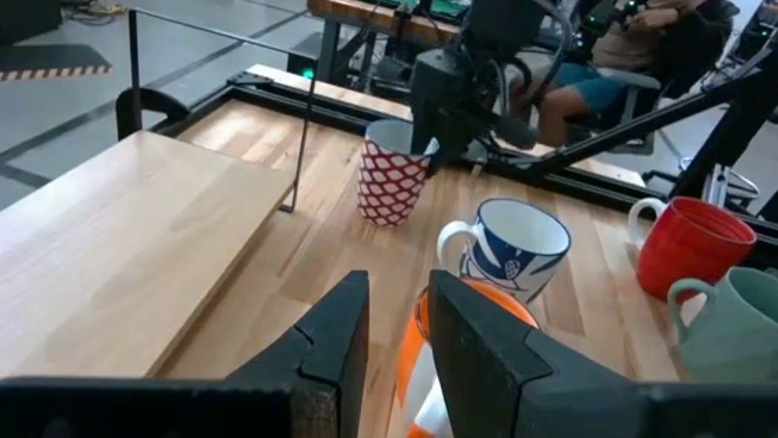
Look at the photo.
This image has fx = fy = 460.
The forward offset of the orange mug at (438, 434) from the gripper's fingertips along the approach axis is 107 mm.
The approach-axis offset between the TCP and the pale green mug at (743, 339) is 239 mm.
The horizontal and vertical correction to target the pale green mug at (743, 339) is 325 mm to the right and 185 mm down.
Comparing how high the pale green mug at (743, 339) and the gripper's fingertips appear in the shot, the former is lower.
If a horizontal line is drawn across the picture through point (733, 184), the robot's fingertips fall below it.
